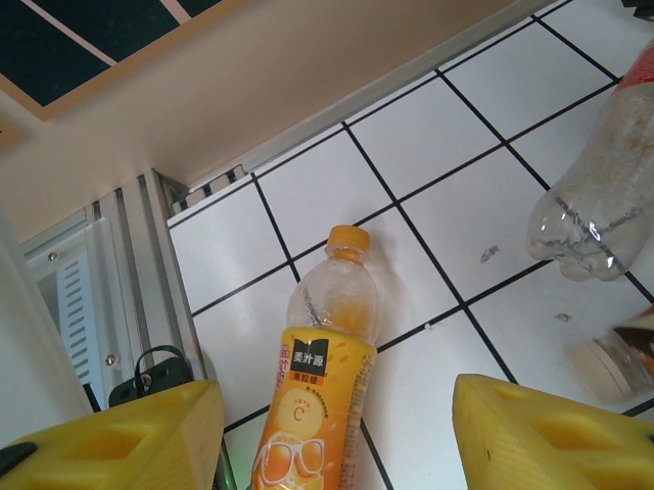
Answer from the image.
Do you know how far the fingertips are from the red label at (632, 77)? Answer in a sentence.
The red label at (632, 77) is located 11.2 in from the end effector's fingertips.
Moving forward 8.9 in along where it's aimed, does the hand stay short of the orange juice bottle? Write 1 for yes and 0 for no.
0
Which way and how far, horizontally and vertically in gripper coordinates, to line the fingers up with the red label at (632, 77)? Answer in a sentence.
The in-plane displacement from the gripper axis to the red label at (632, 77) amounts to 7.4 in to the right and 2.3 in up.
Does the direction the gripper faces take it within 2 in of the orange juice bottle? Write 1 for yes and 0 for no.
0
